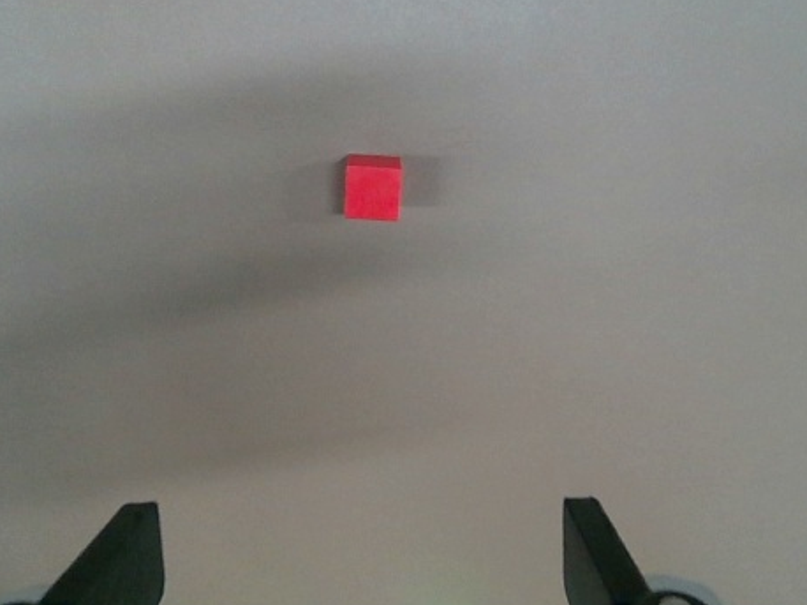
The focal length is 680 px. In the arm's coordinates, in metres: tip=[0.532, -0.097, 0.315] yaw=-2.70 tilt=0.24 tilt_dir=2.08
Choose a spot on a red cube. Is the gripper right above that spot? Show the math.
Red cube: pixel (372, 187)
Going straight down, the gripper lands at: (379, 202)
Gap right in the image ~ -0.003 m
Gap up in the image ~ 0.010 m
Image right, in the arm's axes = (cos(yaw), sin(yaw)) = (cos(-2.70), sin(-2.70)) = (-0.904, -0.427)
Image up, in the arm's axes = (-sin(yaw), cos(yaw)) = (0.427, -0.904)
Move = gap right * image right + gap up * image up = -0.003 * (-0.904, -0.427) + 0.010 * (0.427, -0.904) = (0.007, -0.008) m
New position = tip + move = (0.532, -0.097) + (0.007, -0.008) = (0.539, -0.105) m
Length of the move = sqrt(0.007**2 + (-0.008)**2) = 0.011 m
Lined up (within 0.02 m)? 0.011 < 0.02, so yes
